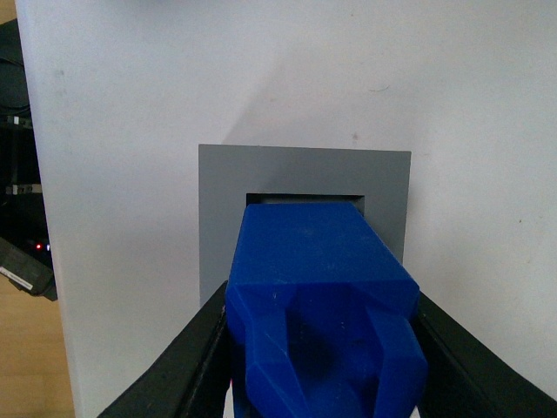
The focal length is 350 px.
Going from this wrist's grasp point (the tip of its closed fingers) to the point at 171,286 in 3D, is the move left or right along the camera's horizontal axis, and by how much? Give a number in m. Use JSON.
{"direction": "left", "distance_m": 0.079}

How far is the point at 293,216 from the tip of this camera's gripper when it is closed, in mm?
30

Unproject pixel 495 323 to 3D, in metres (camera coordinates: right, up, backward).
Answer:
(0.162, -0.083, -0.257)

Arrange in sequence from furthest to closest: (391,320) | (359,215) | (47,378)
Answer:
(47,378) → (359,215) → (391,320)

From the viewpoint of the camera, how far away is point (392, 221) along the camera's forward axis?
0.500 ft

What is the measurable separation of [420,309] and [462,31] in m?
0.226

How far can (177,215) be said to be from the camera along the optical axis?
22.4cm

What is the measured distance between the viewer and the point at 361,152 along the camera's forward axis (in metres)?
0.146

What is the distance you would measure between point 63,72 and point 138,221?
10.1cm

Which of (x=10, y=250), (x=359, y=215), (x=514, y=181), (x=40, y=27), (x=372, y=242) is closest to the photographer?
(x=372, y=242)

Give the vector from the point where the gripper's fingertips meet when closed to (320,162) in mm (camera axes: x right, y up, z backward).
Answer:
(10, 44, -44)

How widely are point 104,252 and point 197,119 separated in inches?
4.12

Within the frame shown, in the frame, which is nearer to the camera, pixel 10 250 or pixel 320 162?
pixel 320 162

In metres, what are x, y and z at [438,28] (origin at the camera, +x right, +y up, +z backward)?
(0.106, 0.123, -0.229)

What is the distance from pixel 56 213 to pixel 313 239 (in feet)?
0.633

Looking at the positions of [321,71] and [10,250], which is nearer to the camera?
[321,71]

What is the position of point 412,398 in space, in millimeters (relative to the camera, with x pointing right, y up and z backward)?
(27, -38, -70)

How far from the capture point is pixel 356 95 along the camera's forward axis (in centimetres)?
22.7

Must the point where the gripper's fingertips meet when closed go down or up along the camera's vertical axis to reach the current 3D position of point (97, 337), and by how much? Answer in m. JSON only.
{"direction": "down", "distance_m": 0.060}

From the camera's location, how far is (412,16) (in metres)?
0.226

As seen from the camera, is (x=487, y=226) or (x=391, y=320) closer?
(x=391, y=320)

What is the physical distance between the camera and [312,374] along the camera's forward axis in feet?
0.251

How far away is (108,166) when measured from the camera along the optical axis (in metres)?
0.217

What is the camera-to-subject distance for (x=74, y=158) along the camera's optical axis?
0.215m

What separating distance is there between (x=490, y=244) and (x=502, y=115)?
91 mm

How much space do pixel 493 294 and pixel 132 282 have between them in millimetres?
257

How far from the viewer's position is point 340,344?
3.06 inches
